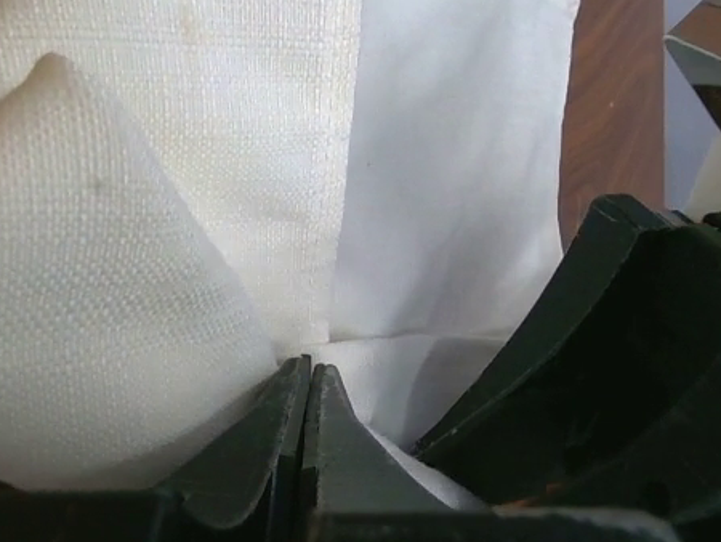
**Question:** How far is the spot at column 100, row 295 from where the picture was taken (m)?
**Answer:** 0.093 meters.

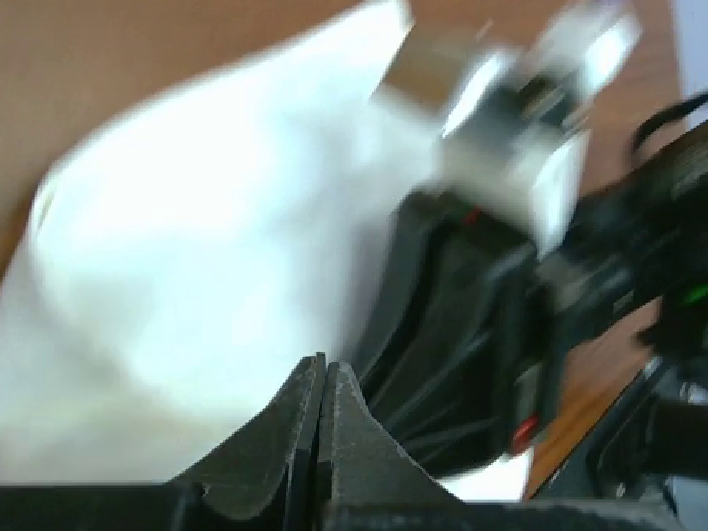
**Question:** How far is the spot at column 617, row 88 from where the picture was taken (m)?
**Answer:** 0.488 meters.

